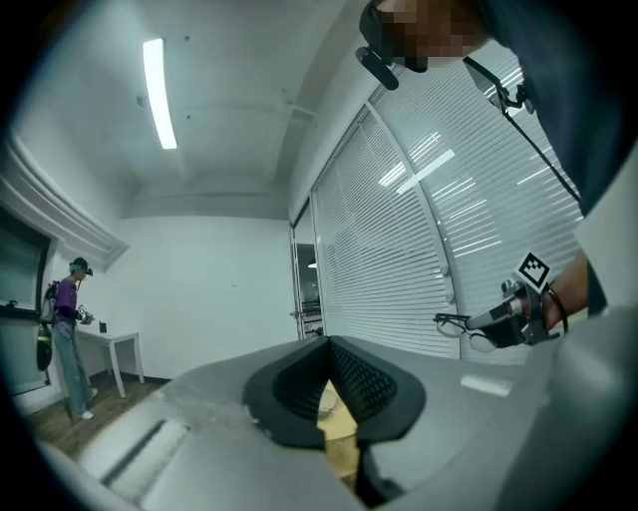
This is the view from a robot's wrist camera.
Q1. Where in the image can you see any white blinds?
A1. (x=399, y=250)

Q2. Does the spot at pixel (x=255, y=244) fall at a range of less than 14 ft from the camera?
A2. yes

